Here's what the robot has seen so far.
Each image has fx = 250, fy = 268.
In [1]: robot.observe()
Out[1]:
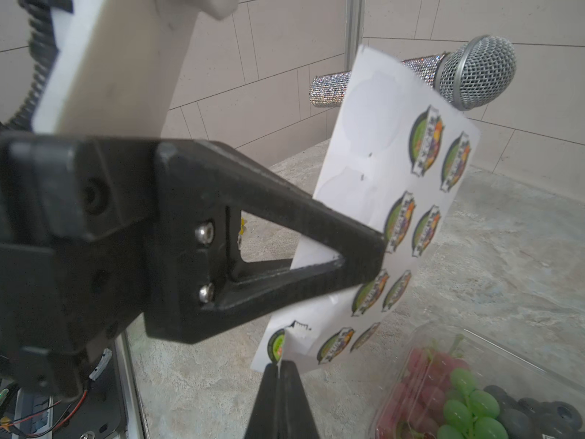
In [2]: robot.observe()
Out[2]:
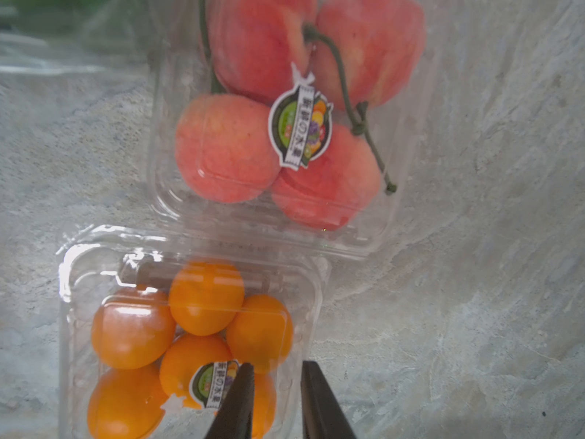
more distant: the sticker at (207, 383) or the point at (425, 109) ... The point at (425, 109).
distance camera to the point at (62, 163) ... 10.1 centimetres.
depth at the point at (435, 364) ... 18.6 centimetres.
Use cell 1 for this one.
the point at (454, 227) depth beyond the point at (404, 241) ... 33.0 centimetres.
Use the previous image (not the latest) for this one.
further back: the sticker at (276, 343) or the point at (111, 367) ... The point at (111, 367).
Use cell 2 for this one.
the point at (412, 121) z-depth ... 14.5 centimetres.
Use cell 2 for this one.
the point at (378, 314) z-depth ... 16.3 centimetres.
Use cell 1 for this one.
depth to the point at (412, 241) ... 10.6 centimetres.
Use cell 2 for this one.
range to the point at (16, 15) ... 8.9 centimetres.
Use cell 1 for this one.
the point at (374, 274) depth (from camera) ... 10.1 centimetres.
